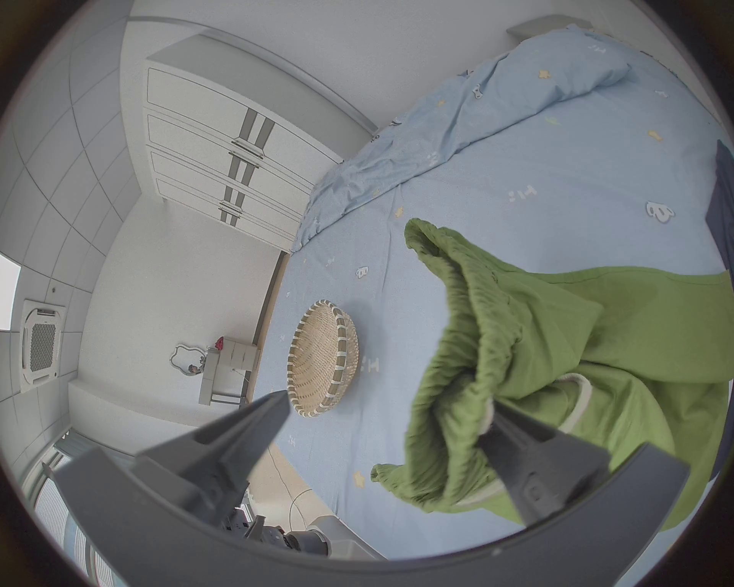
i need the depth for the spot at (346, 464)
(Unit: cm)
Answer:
I'd say 33.8 centimetres.
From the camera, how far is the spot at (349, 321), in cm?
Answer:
About 41.8 centimetres from the camera.
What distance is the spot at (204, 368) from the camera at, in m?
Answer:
About 2.219 metres.
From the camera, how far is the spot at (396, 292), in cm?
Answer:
Looks like 41.3 centimetres.
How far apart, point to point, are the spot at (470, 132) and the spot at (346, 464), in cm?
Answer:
I'd say 80.6 centimetres.
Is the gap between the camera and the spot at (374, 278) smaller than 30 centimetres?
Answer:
no
